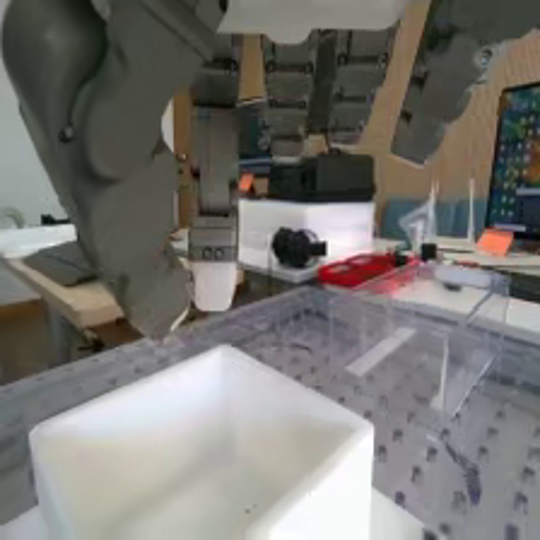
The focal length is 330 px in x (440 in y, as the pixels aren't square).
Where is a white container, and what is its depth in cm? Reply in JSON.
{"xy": [218, 442], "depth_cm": 20.0}
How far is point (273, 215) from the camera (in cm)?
131.8
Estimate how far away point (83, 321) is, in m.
0.618
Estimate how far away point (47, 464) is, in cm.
12.6
